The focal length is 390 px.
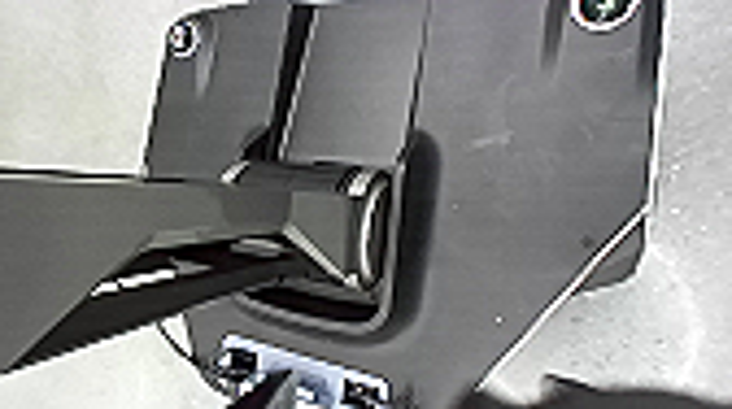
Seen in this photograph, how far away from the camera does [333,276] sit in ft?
1.128

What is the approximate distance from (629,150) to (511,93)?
119mm

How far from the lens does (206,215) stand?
0.693 feet

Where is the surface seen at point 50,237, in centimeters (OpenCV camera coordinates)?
(-12.0, 1.3, 14.9)

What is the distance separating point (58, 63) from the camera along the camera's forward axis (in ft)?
3.669

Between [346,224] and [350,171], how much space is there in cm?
6.0

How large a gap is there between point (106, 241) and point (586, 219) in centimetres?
36.9

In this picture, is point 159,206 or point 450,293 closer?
point 159,206

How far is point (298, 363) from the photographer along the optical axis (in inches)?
17.68

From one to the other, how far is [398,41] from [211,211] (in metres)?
0.380

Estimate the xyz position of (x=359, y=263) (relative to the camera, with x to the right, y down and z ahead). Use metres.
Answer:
(-0.005, 0.053, 0.355)

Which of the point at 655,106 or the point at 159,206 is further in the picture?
the point at 655,106

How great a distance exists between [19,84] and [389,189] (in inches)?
54.69

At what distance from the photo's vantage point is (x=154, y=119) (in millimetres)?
594

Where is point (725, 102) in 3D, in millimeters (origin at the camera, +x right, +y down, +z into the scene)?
(508, -145, 553)

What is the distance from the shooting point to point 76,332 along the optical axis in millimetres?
182

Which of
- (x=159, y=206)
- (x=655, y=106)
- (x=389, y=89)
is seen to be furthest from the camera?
(x=389, y=89)

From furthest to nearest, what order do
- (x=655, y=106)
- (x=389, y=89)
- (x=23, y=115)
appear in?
(x=23, y=115), (x=389, y=89), (x=655, y=106)

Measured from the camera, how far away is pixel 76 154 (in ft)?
3.592

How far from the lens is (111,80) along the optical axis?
3.396 ft

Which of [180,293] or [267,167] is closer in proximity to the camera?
[180,293]

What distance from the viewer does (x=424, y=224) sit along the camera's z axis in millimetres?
404

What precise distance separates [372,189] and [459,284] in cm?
13.0
